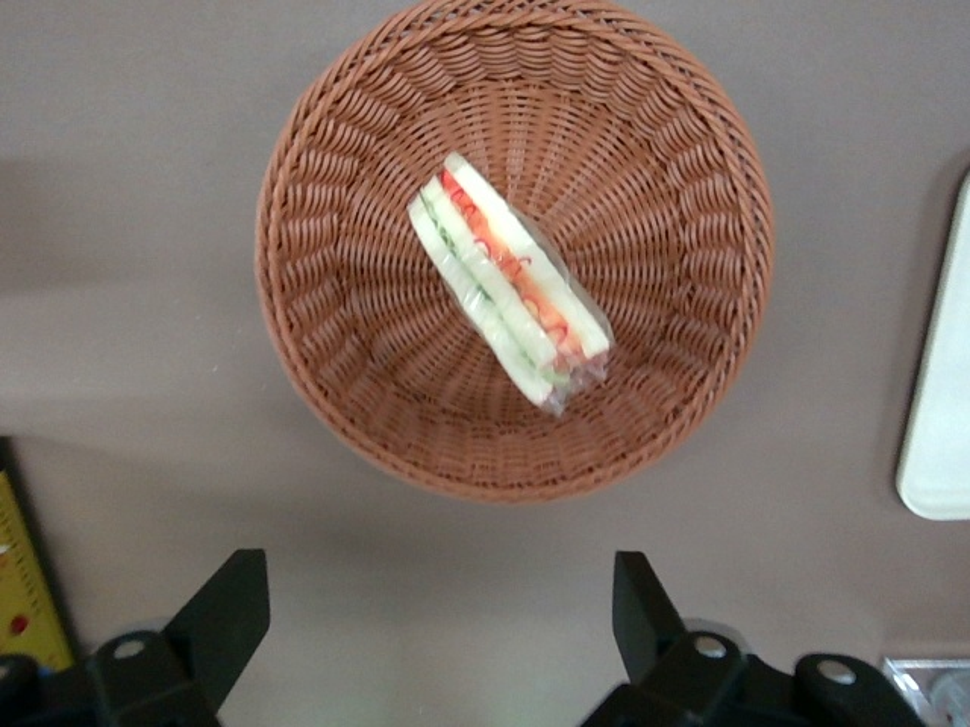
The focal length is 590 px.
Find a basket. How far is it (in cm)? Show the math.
Location: (326, 199)
Endpoints: (255, 250), (770, 250)
Size in the image = 770 - 255 = 515 px
True size ≈ 28.7 cm
Depth = focal length * true size / size in the image = 590 * 28.7 / 515 = 32.9 cm
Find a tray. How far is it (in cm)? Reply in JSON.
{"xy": [938, 426], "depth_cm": 41.6}
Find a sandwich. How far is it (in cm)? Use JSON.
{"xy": [506, 285], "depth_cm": 29.3}
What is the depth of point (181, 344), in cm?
41.2
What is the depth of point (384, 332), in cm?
39.4
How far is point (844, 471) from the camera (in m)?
0.434
